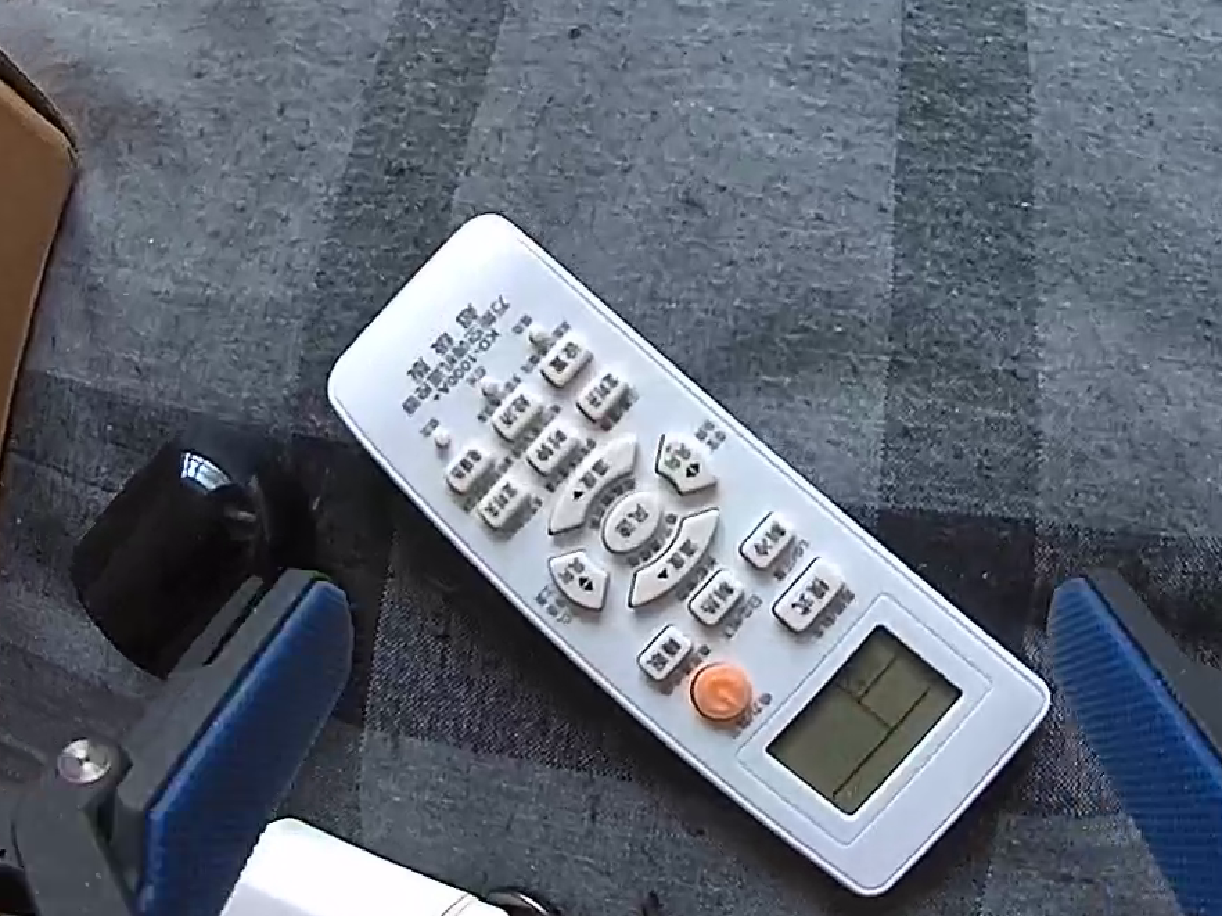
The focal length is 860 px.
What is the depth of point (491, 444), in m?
0.138
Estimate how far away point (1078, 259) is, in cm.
15.2
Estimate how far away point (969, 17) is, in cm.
17.0
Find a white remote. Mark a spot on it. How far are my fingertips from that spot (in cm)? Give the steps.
Where the fingertips would meet: pixel (713, 565), depth: about 12.9 cm
White remote: pixel (656, 542), depth: about 13.3 cm
Forward = object depth - fingertip depth = 13.3 - 12.9 = 0.4 cm
Right of the fingertips: about -0.9 cm
Down from the fingertips: about -0.3 cm
Distance = sqrt(forward^2 + right^2 + down^2) = sqrt(0.4^2 + (-0.9)^2 + (-0.3)^2) = 1.0 cm
